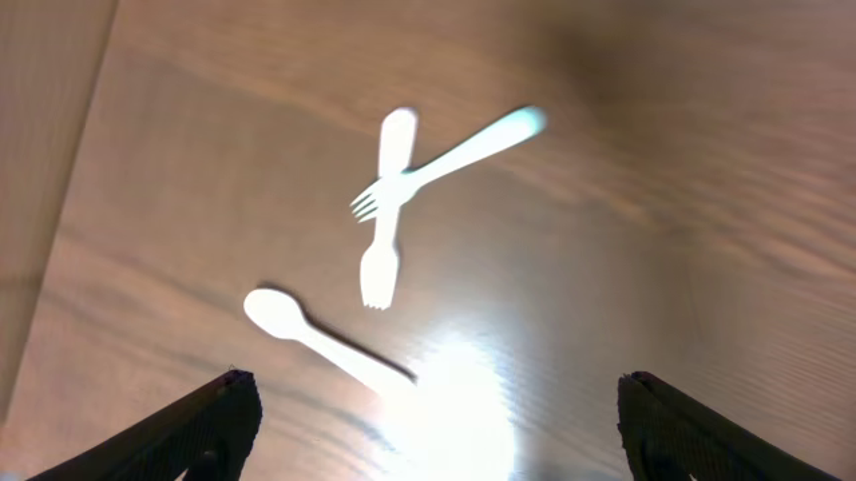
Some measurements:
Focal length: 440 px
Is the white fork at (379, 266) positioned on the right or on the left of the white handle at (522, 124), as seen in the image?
left
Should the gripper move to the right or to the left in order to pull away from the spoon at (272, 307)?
right
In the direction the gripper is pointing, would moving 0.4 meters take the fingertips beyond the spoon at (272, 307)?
yes
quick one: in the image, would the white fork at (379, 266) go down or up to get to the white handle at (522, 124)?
up
